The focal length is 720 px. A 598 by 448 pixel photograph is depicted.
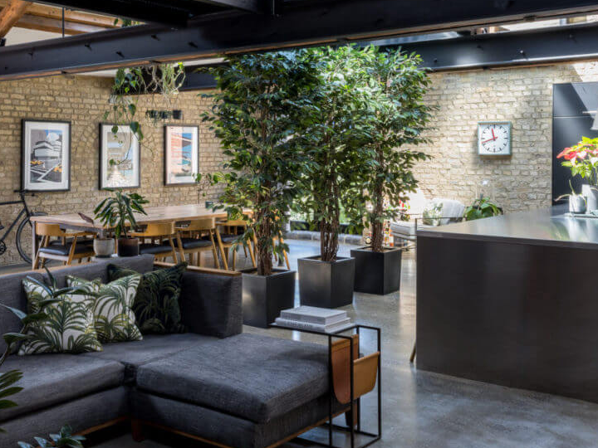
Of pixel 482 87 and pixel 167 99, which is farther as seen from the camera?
pixel 167 99

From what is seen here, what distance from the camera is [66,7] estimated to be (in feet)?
14.7

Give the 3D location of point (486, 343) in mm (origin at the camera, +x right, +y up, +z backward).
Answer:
(1249, -799, -4946)

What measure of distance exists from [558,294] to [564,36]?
3.25 m

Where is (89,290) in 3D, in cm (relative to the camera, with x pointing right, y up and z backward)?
(-57, -18, -195)

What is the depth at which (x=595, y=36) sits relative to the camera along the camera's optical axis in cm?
657

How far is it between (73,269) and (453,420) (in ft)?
7.98

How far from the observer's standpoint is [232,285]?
4370mm

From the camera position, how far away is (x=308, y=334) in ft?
20.6

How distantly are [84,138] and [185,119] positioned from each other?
243 cm

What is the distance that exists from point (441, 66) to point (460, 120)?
293 centimetres

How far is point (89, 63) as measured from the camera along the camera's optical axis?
263 inches

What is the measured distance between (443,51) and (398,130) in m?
1.10

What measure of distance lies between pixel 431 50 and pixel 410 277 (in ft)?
9.26

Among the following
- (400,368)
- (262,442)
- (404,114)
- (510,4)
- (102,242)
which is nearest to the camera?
(262,442)

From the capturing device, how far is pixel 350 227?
770 centimetres

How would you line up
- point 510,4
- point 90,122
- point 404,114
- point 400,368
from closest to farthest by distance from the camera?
point 510,4 < point 400,368 < point 404,114 < point 90,122

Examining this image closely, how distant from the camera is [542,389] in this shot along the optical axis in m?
4.78

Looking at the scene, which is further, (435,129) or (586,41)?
(435,129)

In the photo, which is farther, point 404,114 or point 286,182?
point 404,114

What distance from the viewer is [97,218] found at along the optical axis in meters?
6.89

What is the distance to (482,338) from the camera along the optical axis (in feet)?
16.2

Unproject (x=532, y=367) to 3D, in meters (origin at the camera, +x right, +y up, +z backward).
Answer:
(1.50, -0.92, -4.79)
